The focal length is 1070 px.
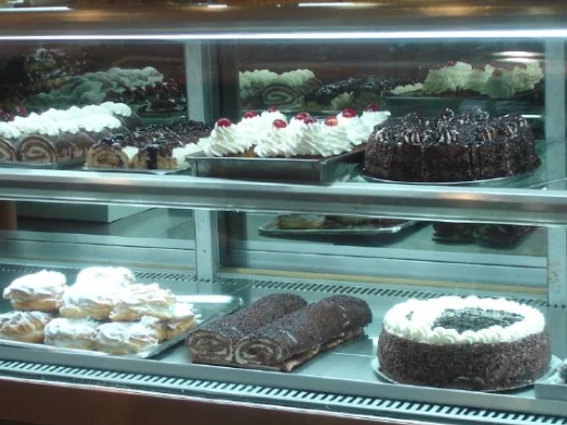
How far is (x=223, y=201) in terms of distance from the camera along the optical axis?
3.01 m

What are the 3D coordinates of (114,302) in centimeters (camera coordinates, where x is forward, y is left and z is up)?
(336, 53, -28)

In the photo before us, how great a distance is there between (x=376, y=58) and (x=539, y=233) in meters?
0.76

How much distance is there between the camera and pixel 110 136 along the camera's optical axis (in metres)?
3.60

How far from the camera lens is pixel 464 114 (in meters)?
3.32

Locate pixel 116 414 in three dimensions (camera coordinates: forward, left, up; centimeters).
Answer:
(294, 45, -55)

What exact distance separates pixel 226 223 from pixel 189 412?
1112 mm

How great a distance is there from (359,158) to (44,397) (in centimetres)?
114

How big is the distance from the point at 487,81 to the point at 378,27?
0.81 metres

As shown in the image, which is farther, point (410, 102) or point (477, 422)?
point (410, 102)

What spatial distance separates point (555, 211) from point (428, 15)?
0.57m

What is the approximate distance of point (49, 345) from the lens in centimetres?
324

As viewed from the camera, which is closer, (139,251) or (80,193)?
(80,193)

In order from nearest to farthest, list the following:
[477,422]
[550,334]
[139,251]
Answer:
1. [477,422]
2. [550,334]
3. [139,251]

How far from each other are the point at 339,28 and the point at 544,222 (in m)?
0.69

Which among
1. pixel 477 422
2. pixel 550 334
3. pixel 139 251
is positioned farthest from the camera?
pixel 139 251

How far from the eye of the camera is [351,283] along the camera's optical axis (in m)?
3.65

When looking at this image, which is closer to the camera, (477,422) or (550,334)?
(477,422)

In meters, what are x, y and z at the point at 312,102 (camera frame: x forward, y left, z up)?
(3.60, -0.10, 0.37)

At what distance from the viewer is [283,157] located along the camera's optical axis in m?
3.08

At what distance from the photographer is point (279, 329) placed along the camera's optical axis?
3003 millimetres

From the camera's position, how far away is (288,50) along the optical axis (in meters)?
3.52

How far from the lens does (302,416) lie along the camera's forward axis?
272 cm
